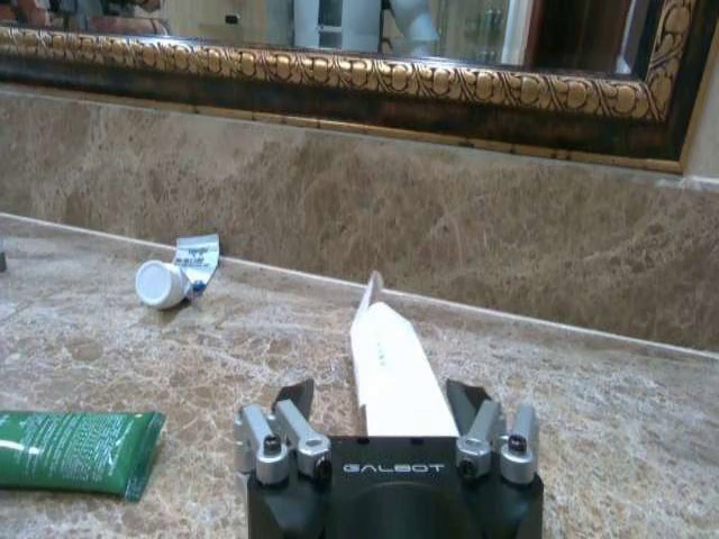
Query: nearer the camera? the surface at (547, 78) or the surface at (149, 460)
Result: The surface at (149, 460).
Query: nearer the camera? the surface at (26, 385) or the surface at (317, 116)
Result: The surface at (26, 385).
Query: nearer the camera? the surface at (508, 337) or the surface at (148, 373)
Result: The surface at (148, 373).
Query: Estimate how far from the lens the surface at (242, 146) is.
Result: 40.8 centimetres.
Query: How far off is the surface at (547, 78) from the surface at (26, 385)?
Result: 43.2 centimetres.
